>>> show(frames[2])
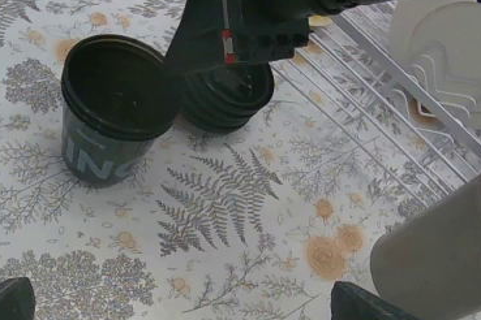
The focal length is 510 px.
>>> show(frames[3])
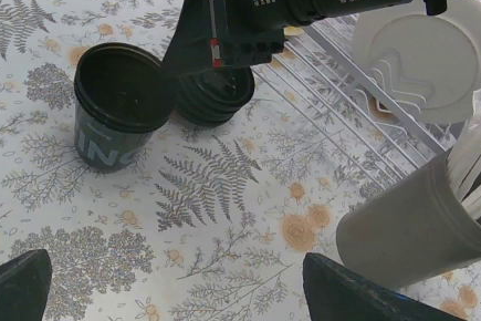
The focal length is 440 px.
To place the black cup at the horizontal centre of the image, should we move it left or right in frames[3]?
right
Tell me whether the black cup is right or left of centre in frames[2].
left
